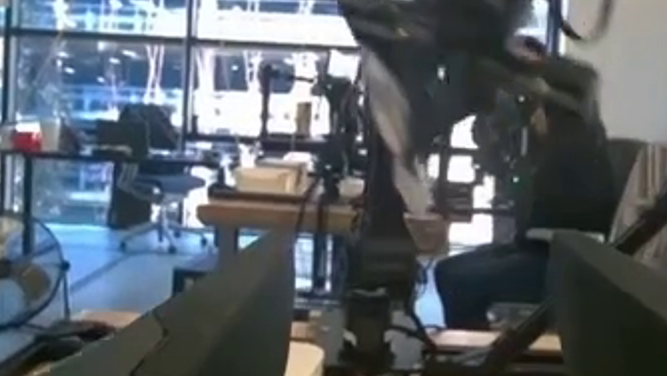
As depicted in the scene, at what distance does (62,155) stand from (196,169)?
838mm

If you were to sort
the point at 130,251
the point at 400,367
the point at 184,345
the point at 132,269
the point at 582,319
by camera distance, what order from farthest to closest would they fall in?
the point at 130,251 → the point at 132,269 → the point at 400,367 → the point at 582,319 → the point at 184,345

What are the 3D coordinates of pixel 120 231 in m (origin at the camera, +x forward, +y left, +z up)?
(4.472, 1.424, -0.282)

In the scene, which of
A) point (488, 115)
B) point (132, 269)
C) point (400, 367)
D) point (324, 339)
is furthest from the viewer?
point (132, 269)

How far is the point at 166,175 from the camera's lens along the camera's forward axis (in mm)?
4409

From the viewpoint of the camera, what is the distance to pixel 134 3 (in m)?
4.668

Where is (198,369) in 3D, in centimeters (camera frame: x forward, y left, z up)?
(6.3, 1.3, -1.7)

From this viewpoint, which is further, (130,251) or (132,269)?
(130,251)

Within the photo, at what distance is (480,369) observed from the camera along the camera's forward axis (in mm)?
730

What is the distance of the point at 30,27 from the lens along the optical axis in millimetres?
4740

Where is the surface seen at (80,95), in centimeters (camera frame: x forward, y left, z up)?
(474.1, 181.5, 67.5)

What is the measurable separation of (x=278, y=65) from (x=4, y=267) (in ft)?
7.257

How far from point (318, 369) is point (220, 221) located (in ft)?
4.985

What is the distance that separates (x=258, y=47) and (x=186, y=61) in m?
0.529

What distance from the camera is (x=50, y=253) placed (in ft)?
11.167

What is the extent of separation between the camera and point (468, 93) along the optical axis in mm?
398

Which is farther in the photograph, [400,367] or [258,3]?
[258,3]

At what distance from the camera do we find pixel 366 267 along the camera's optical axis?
2.334 ft

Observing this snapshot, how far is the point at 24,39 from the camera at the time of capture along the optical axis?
475.1 centimetres

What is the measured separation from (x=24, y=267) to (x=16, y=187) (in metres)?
1.400

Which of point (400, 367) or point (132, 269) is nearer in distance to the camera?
point (400, 367)

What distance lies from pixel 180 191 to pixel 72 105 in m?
1.105

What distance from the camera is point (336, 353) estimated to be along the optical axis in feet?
2.465
